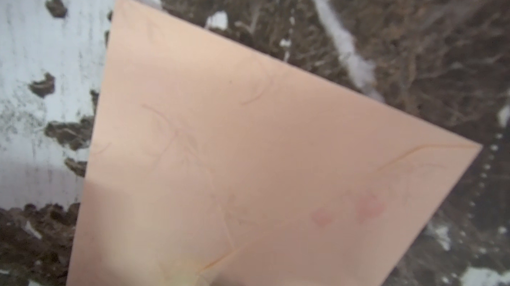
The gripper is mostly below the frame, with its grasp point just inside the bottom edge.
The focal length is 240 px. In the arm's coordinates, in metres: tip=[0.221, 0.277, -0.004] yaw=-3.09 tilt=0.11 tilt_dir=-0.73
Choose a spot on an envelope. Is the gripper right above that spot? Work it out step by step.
Envelope: pixel (262, 181)
Where the gripper would land: (222, 283)
Gap right in the picture ≈ 0.013 m
Gap up in the picture ≈ 0.042 m
Picture right, in the arm's axes = (cos(yaw), sin(yaw)) = (cos(-3.09), sin(-3.09)) = (-0.999, -0.052)
Picture up, in the arm's axes = (-sin(yaw), cos(yaw)) = (0.052, -0.999)
Move = gap right · picture right + gap up · picture up = 0.013 · (-0.999, -0.052) + 0.042 · (0.052, -0.999) = (-0.011, -0.043) m
Goal = tip + move = (0.221, 0.277) + (-0.011, -0.043) = (0.210, 0.234) m
Distance to move = √((-0.011)² + (-0.043)²) = 0.044 m
Lined up (within 0.02 m)? 0.044 ≥ 0.02, so no
